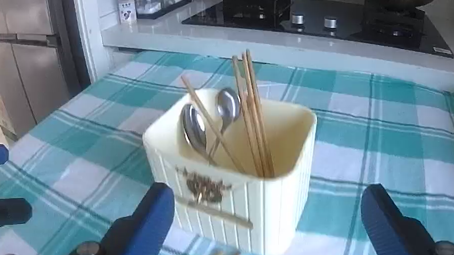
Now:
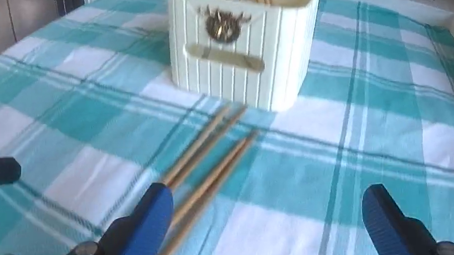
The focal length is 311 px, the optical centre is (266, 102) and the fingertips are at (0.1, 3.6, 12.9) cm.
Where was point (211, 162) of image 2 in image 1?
out of view
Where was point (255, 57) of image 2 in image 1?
[242, 217]
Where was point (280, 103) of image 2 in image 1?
[275, 248]
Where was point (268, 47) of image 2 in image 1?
[254, 211]
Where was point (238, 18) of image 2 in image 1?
[218, 185]
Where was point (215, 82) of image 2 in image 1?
[206, 227]
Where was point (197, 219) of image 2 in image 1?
out of view
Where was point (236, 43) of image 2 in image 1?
[220, 204]
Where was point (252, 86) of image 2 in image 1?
[244, 237]
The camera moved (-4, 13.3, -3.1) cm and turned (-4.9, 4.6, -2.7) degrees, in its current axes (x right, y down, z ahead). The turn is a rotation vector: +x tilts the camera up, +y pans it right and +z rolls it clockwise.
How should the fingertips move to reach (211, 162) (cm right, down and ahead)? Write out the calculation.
Same point in image 1: out of view, so can't triangulate
Depth by eye ~ 28.8 cm
Right of the camera ~ -5.2 cm
Down from the camera ~ 5.7 cm
Offset = (right, down, depth) - fingertips = (-5.2, 5.7, 28.8) - (0.1, 3.6, 12.9) = (-5.3, 2.1, 15.9) cm
If I closed now, would that point be between the fingertips? no
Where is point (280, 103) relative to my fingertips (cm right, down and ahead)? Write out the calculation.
Same point in image 1: (275, 248)
Lens distortion: too large to triangulate
Depth by eye ~ 35.5 cm
Right of the camera = (x - centre x) * depth / focal length = (280 - 266) * 35.5 / 311 = 1.6 cm
Down from the camera = (y - centre y) * depth / focal length = (103 - 102) * 35.5 / 311 = 0.1 cm
Offset = (right, down, depth) - fingertips = (1.6, 0.1, 35.5) - (0.1, 3.6, 12.9) = (1.5, -3.5, 22.6) cm
If I closed now, would that point be between the fingertips? no
